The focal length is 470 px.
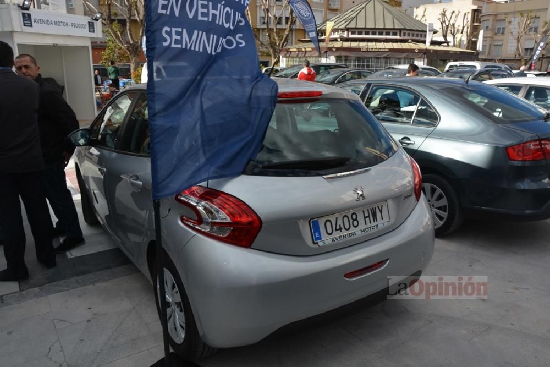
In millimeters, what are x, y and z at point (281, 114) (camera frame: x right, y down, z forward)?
(37, -406, 2752)

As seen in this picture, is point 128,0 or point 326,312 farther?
point 128,0

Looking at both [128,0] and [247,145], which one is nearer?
[247,145]

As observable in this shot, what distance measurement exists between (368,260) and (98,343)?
5.91 ft

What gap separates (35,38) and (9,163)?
8478 millimetres

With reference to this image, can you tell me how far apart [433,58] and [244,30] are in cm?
3358

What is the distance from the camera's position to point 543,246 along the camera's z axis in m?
4.54

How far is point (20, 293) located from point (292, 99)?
261 cm

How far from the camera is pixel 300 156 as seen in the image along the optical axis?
8.51 feet

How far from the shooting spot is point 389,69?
2059 cm

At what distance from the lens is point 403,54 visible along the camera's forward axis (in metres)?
30.8

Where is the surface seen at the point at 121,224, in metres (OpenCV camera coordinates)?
(-1.13, 0.30, 3.44)

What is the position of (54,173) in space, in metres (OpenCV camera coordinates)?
(-1.96, -0.09, 4.15)

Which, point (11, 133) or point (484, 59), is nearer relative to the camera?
point (11, 133)

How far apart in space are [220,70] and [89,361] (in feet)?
6.26

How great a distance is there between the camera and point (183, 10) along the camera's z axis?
6.91 feet

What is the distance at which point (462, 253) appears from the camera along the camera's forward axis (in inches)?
171

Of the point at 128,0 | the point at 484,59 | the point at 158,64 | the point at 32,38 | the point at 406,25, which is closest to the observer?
the point at 158,64

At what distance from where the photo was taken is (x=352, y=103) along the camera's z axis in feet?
10.5

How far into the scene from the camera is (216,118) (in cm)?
231

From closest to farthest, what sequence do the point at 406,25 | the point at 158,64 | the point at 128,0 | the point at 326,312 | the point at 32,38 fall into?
the point at 158,64, the point at 326,312, the point at 32,38, the point at 128,0, the point at 406,25

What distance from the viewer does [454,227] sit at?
460 cm

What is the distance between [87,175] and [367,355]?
299 centimetres
